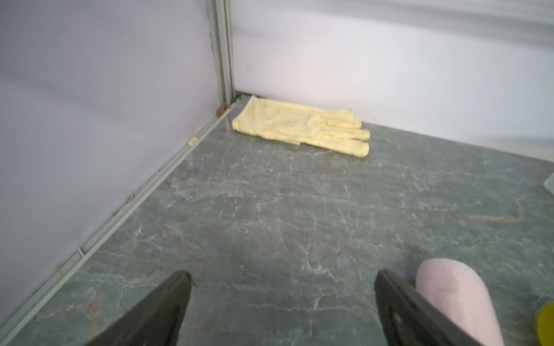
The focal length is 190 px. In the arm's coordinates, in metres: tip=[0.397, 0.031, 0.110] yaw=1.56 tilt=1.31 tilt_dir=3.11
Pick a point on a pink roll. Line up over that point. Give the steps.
Pink roll: at (455, 296)
Going straight down, the gripper lands at: (269, 330)
Error right in the image ~ 0.138 m
Error up in the image ~ 0.011 m
Image right, in the arm's axes = (cos(yaw), sin(yaw)) = (cos(1.56), sin(1.56)) = (0.011, 1.000)
Image up, in the arm's axes = (-sin(yaw), cos(yaw)) = (-1.000, 0.011)
Move = error right * image right + error up * image up = 0.138 * (0.011, 1.000) + 0.011 * (-1.000, 0.011) = (-0.009, 0.138) m
Goal = tip + move = (0.397, 0.031) + (-0.009, 0.138) = (0.388, 0.169) m
Length of the move = sqrt((-0.009)**2 + 0.138**2) = 0.138 m
Lined up to begin with (within 0.02 m)? 0.138 >= 0.02, so no
